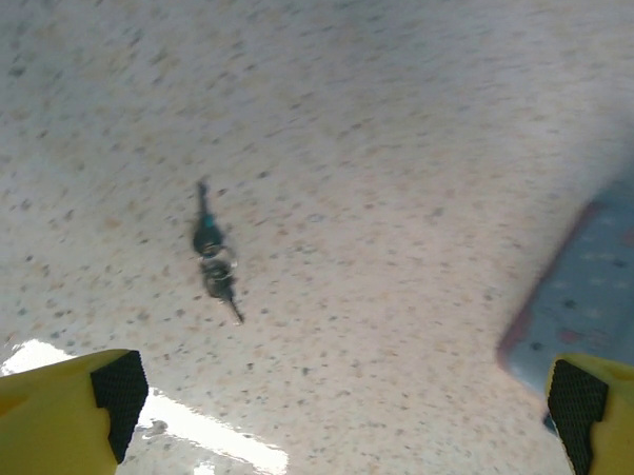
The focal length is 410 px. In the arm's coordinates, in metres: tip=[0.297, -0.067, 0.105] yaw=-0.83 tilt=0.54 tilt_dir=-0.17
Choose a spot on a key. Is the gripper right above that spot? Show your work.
Key: at (212, 252)
Going straight down, the gripper lands at: (249, 269)
Offset right in the image ≈ -0.015 m
Offset up in the image ≈ 0.009 m
Image right, in the arm's axes = (cos(yaw), sin(yaw)) = (cos(-0.83), sin(-0.83)) = (0.675, -0.738)
Image up, in the arm's axes = (-sin(yaw), cos(yaw)) = (0.738, 0.675)
Move = offset right · image right + offset up · image up = -0.015 · (0.675, -0.738) + 0.009 · (0.738, 0.675) = (-0.003, 0.017) m
New position = tip + move = (0.297, -0.067) + (-0.003, 0.017) = (0.294, -0.050) m
Length of the move = √((-0.003)² + 0.017²) = 0.017 m
Lined up (within 0.02 m)? 0.017 < 0.02, so yes
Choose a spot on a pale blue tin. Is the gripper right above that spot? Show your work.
Pale blue tin: at (612, 296)
Going straight down, the gripper lands at: (249, 269)
Offset right in the image ≈ 0.182 m
Offset up in the image ≈ -0.024 m
Image right, in the arm's axes = (cos(yaw), sin(yaw)) = (cos(-0.83), sin(-0.83)) = (0.675, -0.738)
Image up, in the arm's axes = (-sin(yaw), cos(yaw)) = (0.738, 0.675)
Move = offset right · image right + offset up · image up = 0.182 · (0.675, -0.738) + (-0.024) · (0.738, 0.675) = (0.105, -0.151) m
New position = tip + move = (0.297, -0.067) + (0.105, -0.151) = (0.402, -0.218) m
Length of the move = √(0.105² + (-0.151)²) = 0.184 m
Lined up (within 0.02 m)? 0.184 ≥ 0.02, so no
